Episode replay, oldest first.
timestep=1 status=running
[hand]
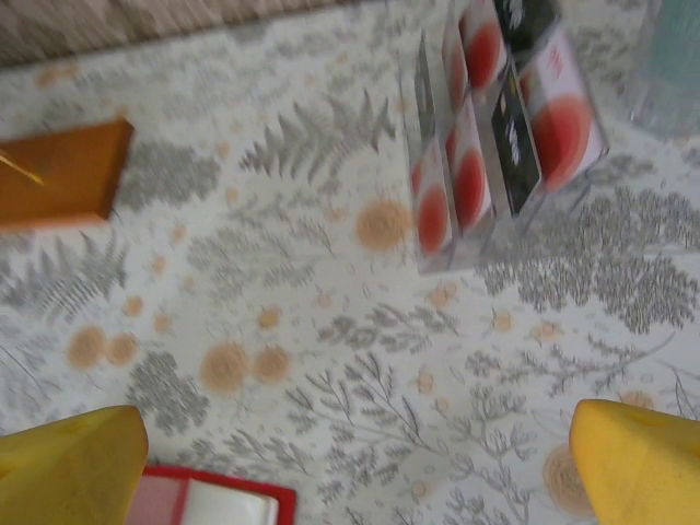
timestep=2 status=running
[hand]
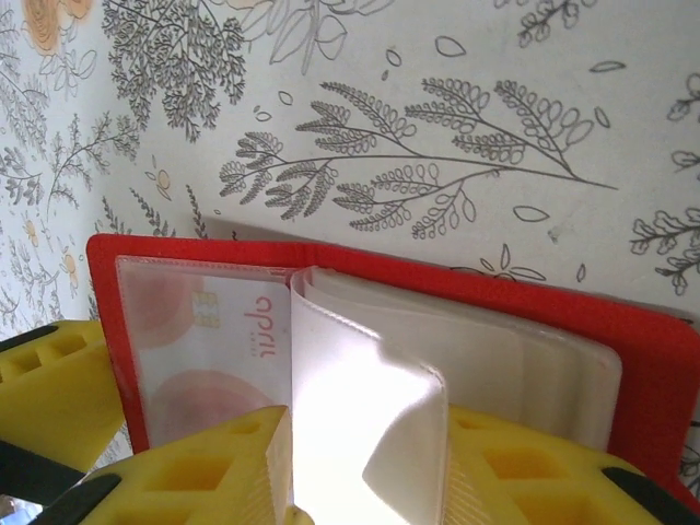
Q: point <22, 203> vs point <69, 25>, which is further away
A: point <22, 203>
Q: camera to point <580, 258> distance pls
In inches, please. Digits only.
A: 3.1
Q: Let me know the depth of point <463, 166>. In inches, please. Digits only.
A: 3.5
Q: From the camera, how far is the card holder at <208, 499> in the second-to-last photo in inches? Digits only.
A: 12.1
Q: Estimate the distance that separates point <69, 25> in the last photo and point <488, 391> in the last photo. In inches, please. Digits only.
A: 8.6
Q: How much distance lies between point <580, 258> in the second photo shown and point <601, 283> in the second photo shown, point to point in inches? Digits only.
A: 0.2
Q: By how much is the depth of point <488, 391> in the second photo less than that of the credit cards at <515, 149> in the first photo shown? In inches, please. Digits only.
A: 6.7
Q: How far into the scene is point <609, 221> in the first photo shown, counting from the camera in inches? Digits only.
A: 12.0
